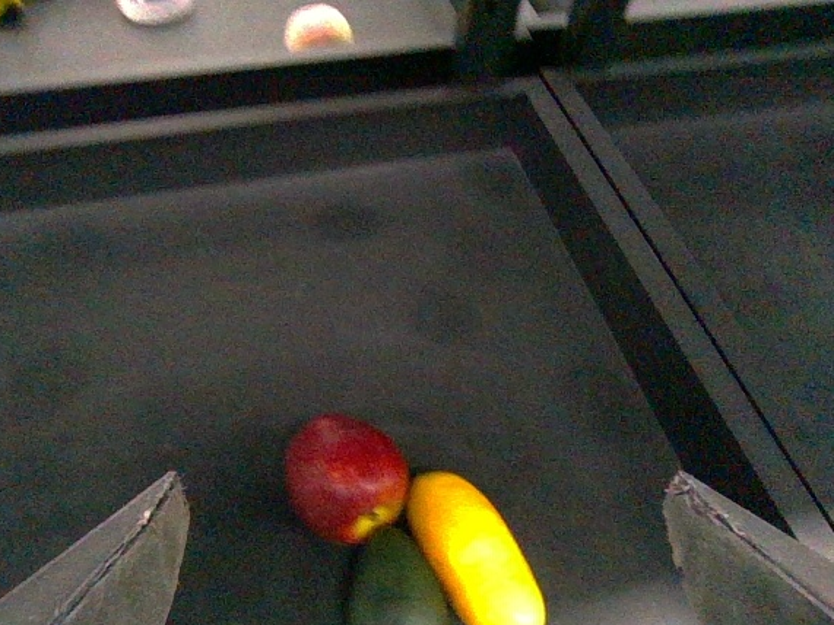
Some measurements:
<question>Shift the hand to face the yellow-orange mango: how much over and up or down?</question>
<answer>Move 58 mm right and 211 mm down.</answer>
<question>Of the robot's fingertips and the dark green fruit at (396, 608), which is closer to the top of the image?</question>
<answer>The robot's fingertips are closer to the top edge than the dark green fruit at (396, 608).</answer>
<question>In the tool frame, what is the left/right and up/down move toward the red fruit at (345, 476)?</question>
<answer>Aligning the claw with the red fruit at (345, 476) in the tool frame takes 22 mm left and 181 mm down.</answer>
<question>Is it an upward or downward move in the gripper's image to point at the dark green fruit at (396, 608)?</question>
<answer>It's down.</answer>
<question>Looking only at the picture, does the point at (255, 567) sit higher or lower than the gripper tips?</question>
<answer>In the picture, the point at (255, 567) appears lower than the gripper tips.</answer>
